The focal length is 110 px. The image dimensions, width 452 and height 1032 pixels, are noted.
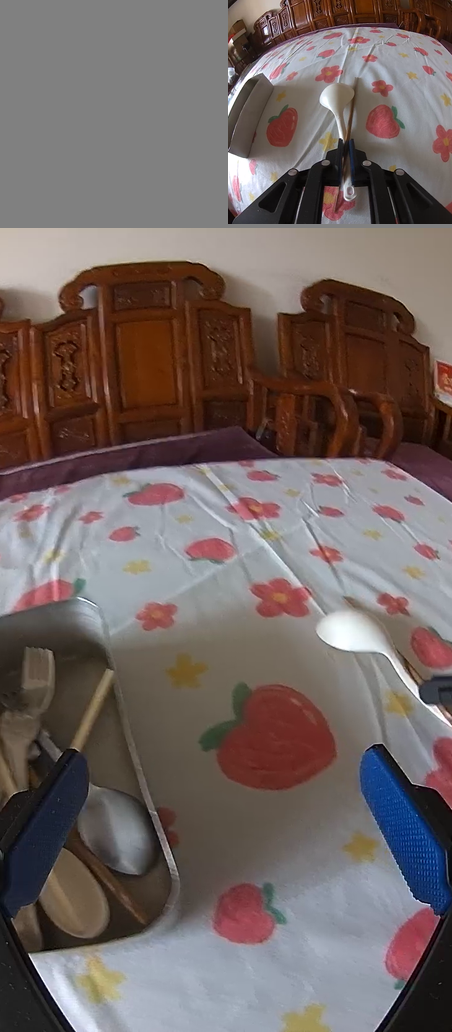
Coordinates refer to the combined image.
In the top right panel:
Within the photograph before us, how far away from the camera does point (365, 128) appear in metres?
0.14

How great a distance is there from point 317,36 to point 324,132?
1.490 feet

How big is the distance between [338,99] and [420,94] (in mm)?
138

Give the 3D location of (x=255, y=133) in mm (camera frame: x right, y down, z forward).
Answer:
(-191, 45, 180)

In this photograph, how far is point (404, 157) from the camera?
103mm

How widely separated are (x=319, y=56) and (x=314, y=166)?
275mm

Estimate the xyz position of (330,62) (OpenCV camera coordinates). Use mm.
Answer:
(-22, -115, 230)

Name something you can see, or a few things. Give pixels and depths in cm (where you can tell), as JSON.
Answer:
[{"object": "single chopstick", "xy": [352, 106], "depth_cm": 15.5}, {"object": "tray", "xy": [245, 118]}, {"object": "white spoon", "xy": [337, 96], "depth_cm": 14.4}]

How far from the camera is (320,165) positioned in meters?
0.07

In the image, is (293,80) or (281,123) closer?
(281,123)

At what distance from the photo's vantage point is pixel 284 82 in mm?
240

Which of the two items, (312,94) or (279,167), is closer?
(279,167)

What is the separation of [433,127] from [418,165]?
0.06m

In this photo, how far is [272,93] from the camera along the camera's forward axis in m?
0.23

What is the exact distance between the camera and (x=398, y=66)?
0.596 ft

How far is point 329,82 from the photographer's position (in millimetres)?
194

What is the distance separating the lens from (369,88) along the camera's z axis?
0.17 metres
